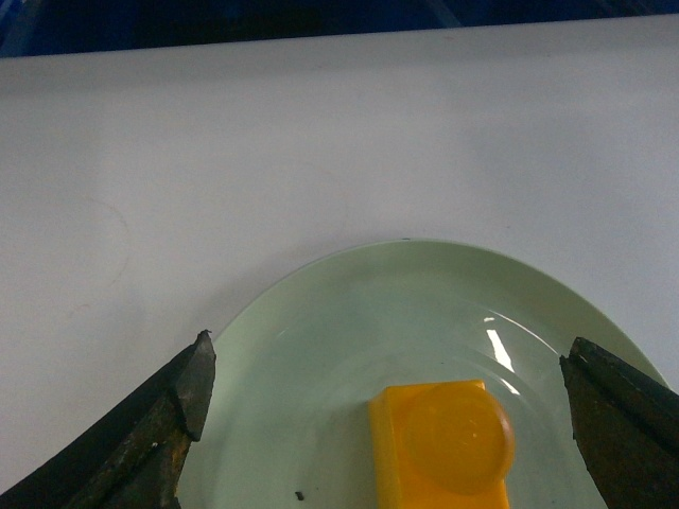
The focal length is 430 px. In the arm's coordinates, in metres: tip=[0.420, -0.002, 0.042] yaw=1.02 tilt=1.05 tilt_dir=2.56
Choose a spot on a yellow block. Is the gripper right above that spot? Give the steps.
Yellow block: at (441, 445)
Where the gripper would land: (365, 410)
Gap right in the picture ≈ 0.015 m
Gap up in the picture ≈ -0.018 m
Picture right, in the arm's axes = (cos(yaw), sin(yaw)) = (cos(1.02), sin(1.02)) = (0.523, 0.852)
Picture up, in the arm's axes = (-sin(yaw), cos(yaw)) = (-0.852, 0.523)
Move = gap right × picture right + gap up × picture up = 0.015 × (0.523, 0.852) + (-0.018) × (-0.852, 0.523) = (0.023, 0.003) m
New position = tip + move = (0.420, -0.002) + (0.023, 0.003) = (0.443, 0.001) m
Length of the move = √(0.023² + 0.003²) = 0.023 m
Lined up (within 0.02 m)? 0.023 ≥ 0.02, so no
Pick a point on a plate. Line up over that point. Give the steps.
Plate: at (308, 340)
Where the gripper would land: (365, 410)
Gap right in the picture ≈ -0.021 m
Gap up in the picture ≈ 0.026 m
Picture right, in the arm's axes = (cos(yaw), sin(yaw)) = (cos(1.02), sin(1.02)) = (0.523, 0.852)
Picture up, in the arm's axes = (-sin(yaw), cos(yaw)) = (-0.852, 0.523)
Move = gap right × picture right + gap up × picture up = -0.021 × (0.523, 0.852) + 0.026 × (-0.852, 0.523) = (-0.033, -0.004) m
New position = tip + move = (0.420, -0.002) + (-0.033, -0.004) = (0.387, -0.006) m
Length of the move = √((-0.033)² + (-0.004)²) = 0.033 m
Lined up to begin with (within 0.02 m)? 0.033 ≥ 0.02, so no
